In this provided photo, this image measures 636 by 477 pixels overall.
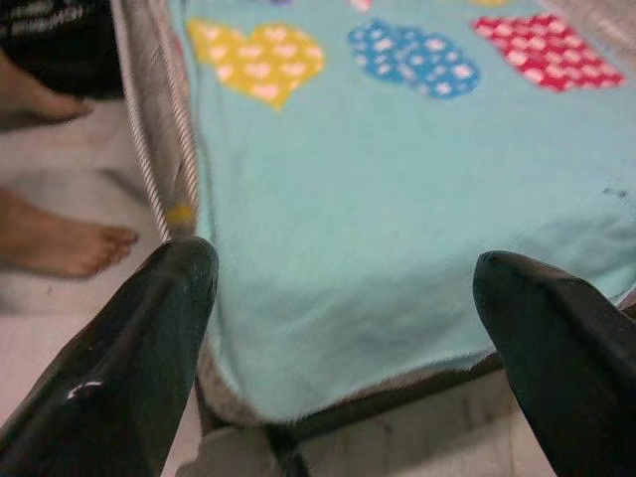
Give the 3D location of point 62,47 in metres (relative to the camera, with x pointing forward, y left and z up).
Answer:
(0.833, 0.536, 0.393)

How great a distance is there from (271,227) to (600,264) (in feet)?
0.775

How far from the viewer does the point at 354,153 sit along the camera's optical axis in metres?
0.283

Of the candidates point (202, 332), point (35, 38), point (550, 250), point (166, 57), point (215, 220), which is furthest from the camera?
point (35, 38)

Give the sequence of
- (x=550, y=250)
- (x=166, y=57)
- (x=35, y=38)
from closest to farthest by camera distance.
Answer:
(x=550, y=250), (x=166, y=57), (x=35, y=38)

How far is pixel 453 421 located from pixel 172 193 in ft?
1.815

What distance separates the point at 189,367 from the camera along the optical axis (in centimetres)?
8.2

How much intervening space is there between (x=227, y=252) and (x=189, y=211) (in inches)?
1.98

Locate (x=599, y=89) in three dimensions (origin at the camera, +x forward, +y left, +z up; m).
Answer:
(0.409, -0.285, 0.150)

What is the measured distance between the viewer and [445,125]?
0.323 m

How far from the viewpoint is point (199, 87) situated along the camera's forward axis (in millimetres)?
299

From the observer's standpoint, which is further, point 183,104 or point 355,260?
point 183,104

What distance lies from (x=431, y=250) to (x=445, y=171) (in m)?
0.076

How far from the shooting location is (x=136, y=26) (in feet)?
1.284

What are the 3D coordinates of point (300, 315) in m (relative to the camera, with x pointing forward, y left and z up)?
(0.213, 0.011, -0.042)

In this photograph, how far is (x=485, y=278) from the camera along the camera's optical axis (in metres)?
0.097

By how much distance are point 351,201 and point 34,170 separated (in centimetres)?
80.1

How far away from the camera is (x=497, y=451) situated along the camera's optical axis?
1.965 feet

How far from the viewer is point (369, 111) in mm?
317

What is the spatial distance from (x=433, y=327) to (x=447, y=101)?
0.661ft

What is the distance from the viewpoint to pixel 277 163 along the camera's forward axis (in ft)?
0.861

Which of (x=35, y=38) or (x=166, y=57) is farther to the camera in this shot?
(x=35, y=38)

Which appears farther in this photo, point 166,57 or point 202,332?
point 166,57
